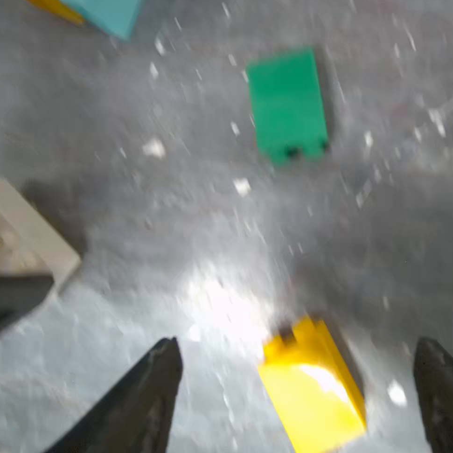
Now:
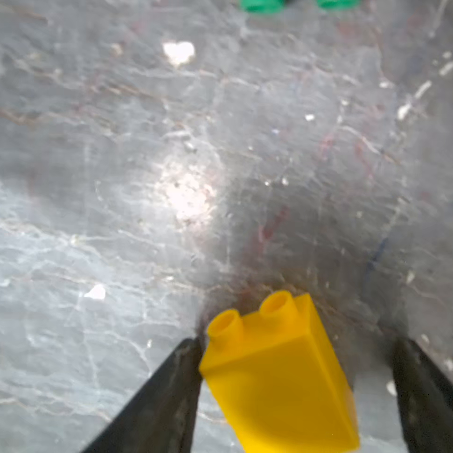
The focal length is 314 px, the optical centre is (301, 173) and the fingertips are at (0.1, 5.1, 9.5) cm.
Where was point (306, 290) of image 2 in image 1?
[320, 316]
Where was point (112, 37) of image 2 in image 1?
[210, 184]
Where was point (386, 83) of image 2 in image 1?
[347, 189]
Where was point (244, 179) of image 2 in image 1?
[278, 250]
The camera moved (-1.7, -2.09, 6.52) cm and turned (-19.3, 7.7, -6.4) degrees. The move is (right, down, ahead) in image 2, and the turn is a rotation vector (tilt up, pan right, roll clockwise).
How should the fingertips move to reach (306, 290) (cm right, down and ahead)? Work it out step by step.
In image 1: (320, 316)
Lens distortion: small
Corrected for the turn = (320, 316) rotated by (19.3, -7.7, 6.4) degrees = (269, 201)
Parallax in y = 201 − 290 = -89 px
Pixels from centre = 201 − 173 = 28 px
Depth = (focal length × move down − pixels from centre × move ahead) ÷ parallax = (314 × (-2.09) − 28 × 6.52) ÷ (-89) = (-656.26 − 182.56) ÷ (-89) = -838.82 ÷ (-89) = 9.4 cm
Right of the camera ≈ 0.1 cm
Down from the camera ≈ 3.3 cm
From the fingertips = (right, down, depth) − fingertips = (0.1, 3.3, 9.4) − (0.1, 5.1, 9.5) = (0.0, -1.8, -0.1) cm
Between the fingers? maybe
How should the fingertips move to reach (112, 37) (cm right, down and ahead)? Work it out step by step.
In image 1: (210, 184)
Lens distortion: small
Corrected for the turn = (210, 184) rotated by (19.3, -7.7, 6.4) degrees = (161, 59)
Parallax in x = 161 − 112 = 49 px
Pixels from centre = 161 − 301 = -140 px
Depth = (focal length × move right − pixels from centre × move ahead) ÷ parallax = (314 × (-1.7) − (-140) × 6.52) ÷ 49 = (-533.8 − (-912.8)) ÷ 49 = 379 ÷ 49 = 7.7 cm
Right of the camera ≈ -4.6 cm
Down from the camera ≈ -3.1 cm
From the fingertips = (right, down, depth) − fingertips = (-4.6, -3.1, 7.7) − (0.1, 5.1, 9.5) = (-4.7, -8.2, -1.8) cm
Between the fingers? no
